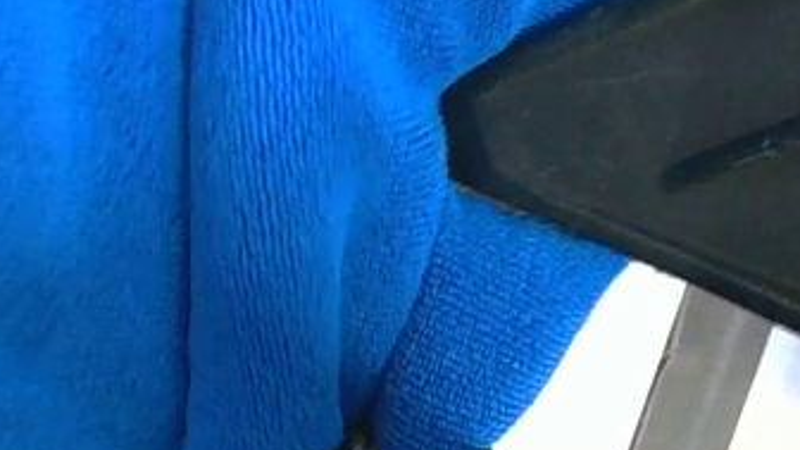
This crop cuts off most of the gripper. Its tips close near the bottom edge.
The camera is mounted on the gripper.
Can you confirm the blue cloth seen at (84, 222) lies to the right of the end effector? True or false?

False.

